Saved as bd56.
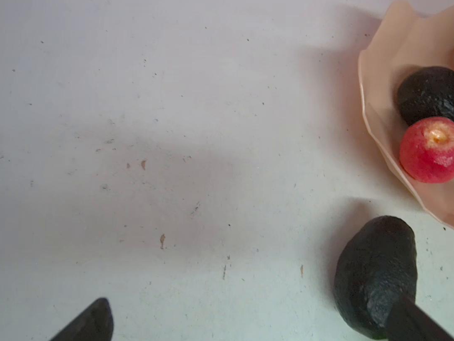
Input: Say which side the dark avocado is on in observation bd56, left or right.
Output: Right
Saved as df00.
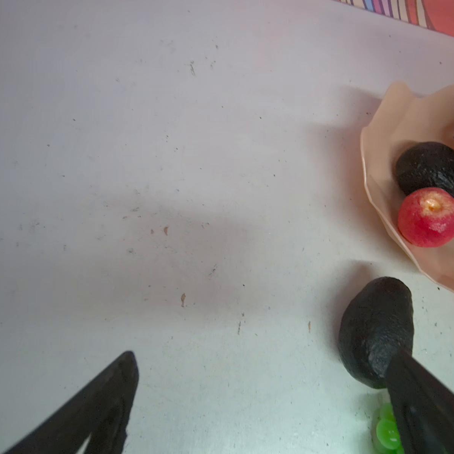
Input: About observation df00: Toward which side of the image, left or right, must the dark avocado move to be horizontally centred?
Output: Left
